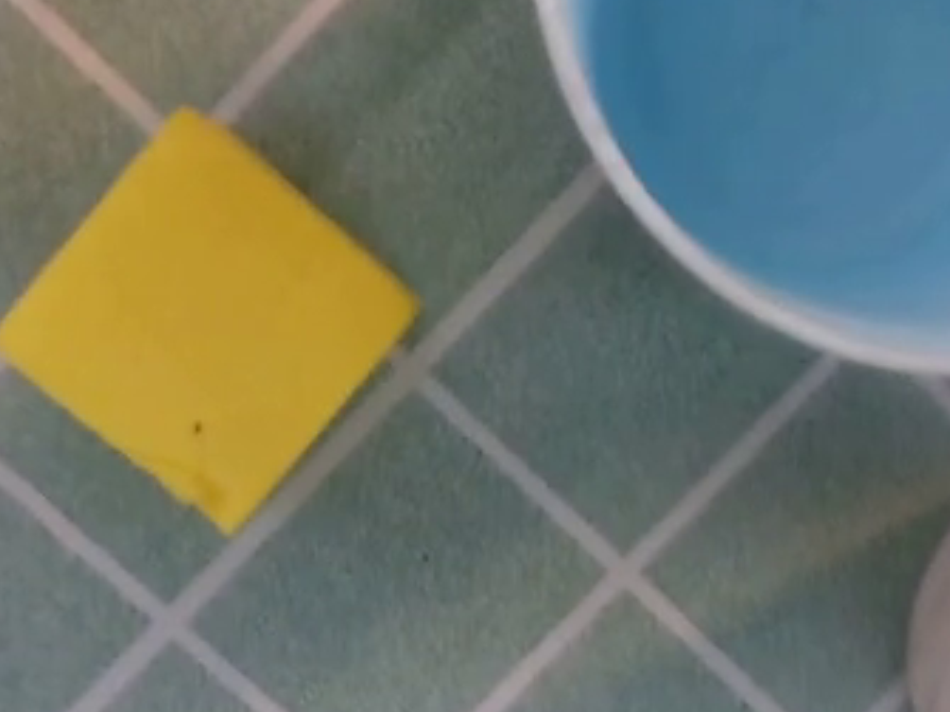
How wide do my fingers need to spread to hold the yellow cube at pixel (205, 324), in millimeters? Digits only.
35

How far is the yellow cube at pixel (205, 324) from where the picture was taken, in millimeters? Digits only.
199

